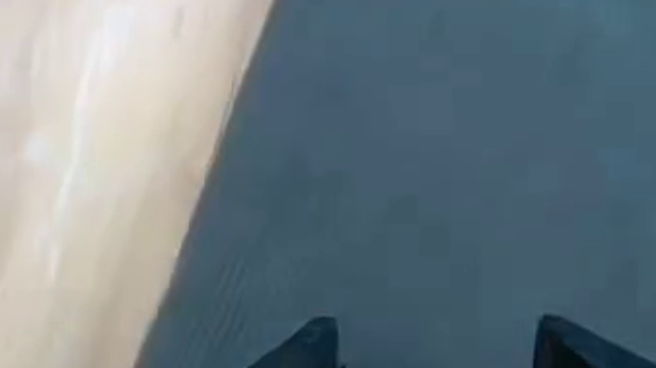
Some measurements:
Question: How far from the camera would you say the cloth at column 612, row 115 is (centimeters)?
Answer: 15.7 centimeters

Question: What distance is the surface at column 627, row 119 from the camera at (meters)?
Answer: 0.156 meters

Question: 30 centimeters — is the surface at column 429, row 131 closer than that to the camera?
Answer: Yes

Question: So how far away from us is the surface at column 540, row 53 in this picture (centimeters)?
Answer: 16.5 centimeters

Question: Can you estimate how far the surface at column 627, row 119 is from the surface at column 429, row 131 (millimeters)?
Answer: 50 millimeters

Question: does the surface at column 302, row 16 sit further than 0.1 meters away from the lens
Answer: Yes

